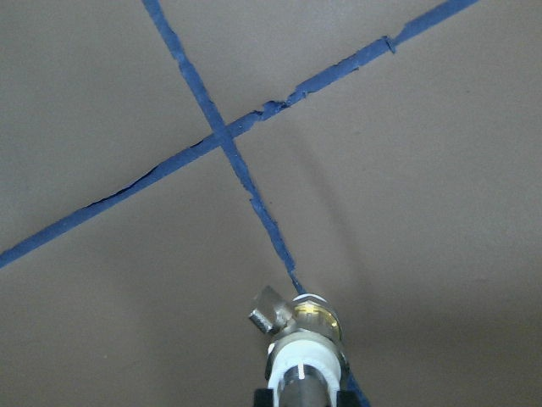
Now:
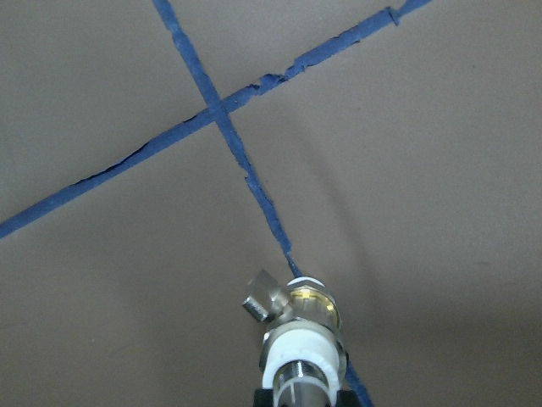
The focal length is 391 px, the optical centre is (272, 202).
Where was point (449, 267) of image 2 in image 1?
[447, 284]
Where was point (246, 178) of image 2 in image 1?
[250, 200]
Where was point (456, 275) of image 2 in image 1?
[455, 292]
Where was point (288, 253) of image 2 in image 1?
[292, 272]
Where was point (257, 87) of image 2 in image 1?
[261, 113]
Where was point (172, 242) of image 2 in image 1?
[180, 262]
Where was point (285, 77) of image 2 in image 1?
[287, 104]
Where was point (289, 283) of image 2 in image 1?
[293, 299]
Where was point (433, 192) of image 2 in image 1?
[431, 212]
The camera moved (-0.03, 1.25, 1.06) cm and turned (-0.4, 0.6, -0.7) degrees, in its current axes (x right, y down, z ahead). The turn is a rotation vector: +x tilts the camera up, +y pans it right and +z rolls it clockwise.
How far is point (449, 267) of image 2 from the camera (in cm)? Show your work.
Match in image 1: (447, 284)
Lens distortion: small
Without the rotation = (447, 284) rotated by (0.4, -0.6, 0.7) degrees = (441, 283)
Shift in y = 283 − 267 = 16 px
Pixels from centre = 283 − 202 = 81 px
Depth = (focal length × move down − pixels from centre × move ahead) / shift = (391 × 1.25 − 81 × 1.06) / 16 = (488.75 − 85.86) / 16 = 402.89 / 16 = 25.2 cm
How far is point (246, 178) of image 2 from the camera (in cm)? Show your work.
Match in image 1: (250, 200)
Lens distortion: small
Without the rotation = (250, 200) rotated by (0.4, -0.6, 0.7) degrees = (246, 197)
Shift in y = 197 − 178 = 19 px
Pixels from centre = 197 − 202 = -5 px
Depth = (focal length × move down − pixels from centre × move ahead) / shift = (391 × 1.25 − (-5) × 1.06) / 19 = (488.75 − (-5.3)) / 19 = 494.05 / 19 = 26.0 cm
